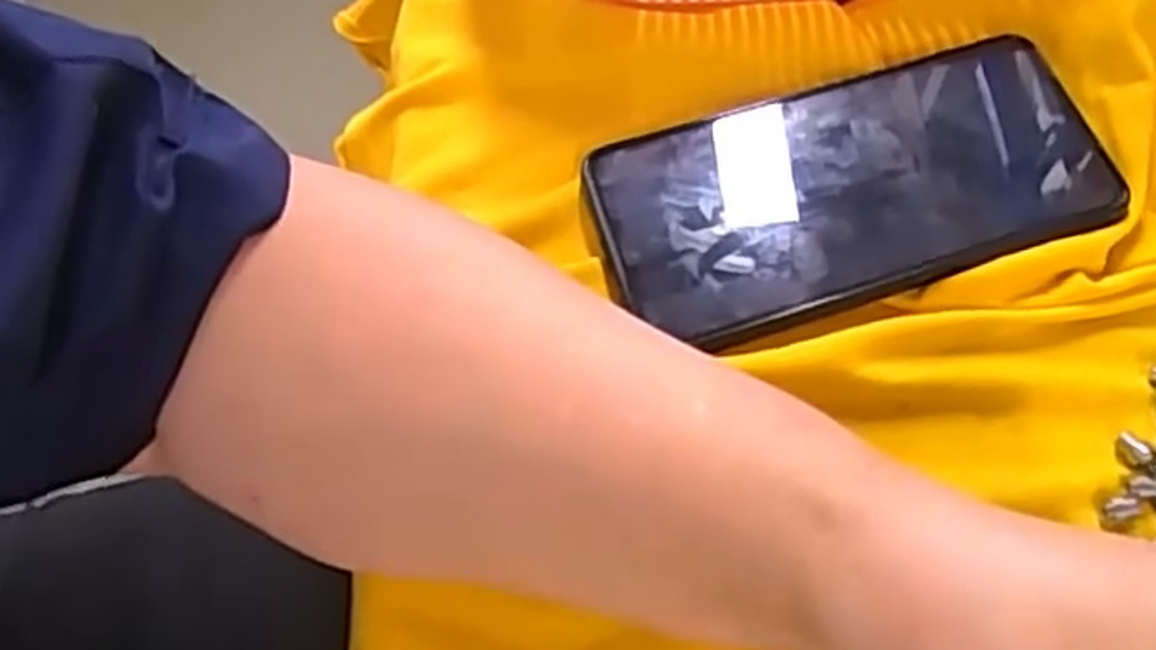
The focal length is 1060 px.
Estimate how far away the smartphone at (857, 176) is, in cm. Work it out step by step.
Opposite edges: (604, 266), (1088, 128)
Physical span parallel to the image plane ≈ 16.1 cm
Span in the image = sqrt((1088 - 604)^2 + (266 - 128)^2) = 503 px
Depth = focal length * physical span / span in the image = 1060 * 16.1 / 503 = 33.9 cm
